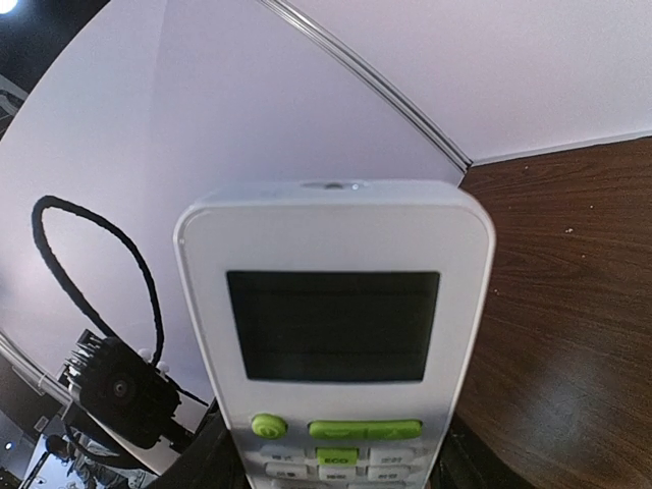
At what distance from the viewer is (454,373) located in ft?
0.213

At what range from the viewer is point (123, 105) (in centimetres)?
60.4

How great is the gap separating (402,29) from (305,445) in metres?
0.681

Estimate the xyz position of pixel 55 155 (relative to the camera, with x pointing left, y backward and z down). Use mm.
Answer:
(590, -562, -187)

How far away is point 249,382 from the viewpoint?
67mm

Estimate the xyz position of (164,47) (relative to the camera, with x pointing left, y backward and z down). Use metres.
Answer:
(0.367, -0.619, -0.430)

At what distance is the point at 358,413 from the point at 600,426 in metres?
0.322

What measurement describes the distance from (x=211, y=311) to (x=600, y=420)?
358 mm

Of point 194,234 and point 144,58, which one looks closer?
point 194,234

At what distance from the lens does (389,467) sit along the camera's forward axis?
76 mm

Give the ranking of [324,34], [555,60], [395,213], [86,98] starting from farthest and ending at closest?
[324,34]
[86,98]
[555,60]
[395,213]

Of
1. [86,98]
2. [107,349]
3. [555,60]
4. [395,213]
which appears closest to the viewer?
[395,213]

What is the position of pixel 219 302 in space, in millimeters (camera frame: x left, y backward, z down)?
(20, -61, 11)

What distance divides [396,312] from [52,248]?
0.792 meters

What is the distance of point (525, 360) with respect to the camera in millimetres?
353

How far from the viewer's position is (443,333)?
61 millimetres

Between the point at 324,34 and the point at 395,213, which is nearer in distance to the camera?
the point at 395,213

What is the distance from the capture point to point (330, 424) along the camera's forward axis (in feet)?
0.231

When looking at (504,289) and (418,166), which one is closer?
(504,289)

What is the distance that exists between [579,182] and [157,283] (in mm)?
789

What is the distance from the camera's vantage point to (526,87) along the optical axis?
48.4 centimetres

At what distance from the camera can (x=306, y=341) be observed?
2.49 inches

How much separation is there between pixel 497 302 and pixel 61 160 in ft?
2.824
